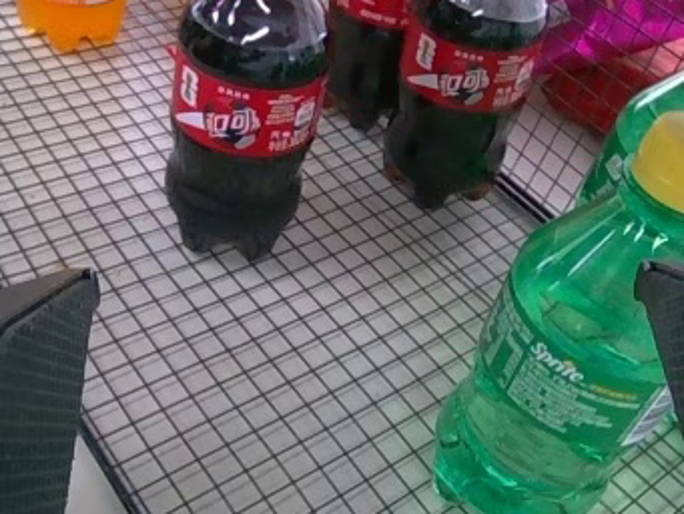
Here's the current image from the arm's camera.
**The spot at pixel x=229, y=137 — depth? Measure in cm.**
31.0

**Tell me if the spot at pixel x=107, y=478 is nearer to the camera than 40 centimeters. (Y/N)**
Y

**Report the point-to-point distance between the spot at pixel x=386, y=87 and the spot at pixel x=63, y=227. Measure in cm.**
18.3

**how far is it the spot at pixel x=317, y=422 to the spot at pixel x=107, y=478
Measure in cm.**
8.3

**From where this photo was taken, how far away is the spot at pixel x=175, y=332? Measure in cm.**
32.5

